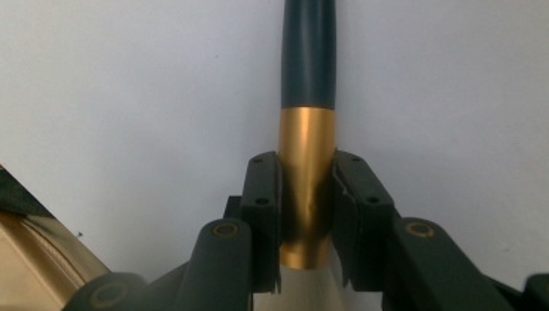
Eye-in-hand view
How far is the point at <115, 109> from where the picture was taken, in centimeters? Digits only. 12.6
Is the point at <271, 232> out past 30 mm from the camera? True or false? true
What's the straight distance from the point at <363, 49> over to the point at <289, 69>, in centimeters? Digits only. 3.6
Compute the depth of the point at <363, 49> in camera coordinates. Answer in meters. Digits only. 0.106
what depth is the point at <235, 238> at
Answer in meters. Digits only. 0.064
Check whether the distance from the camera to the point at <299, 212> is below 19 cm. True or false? true
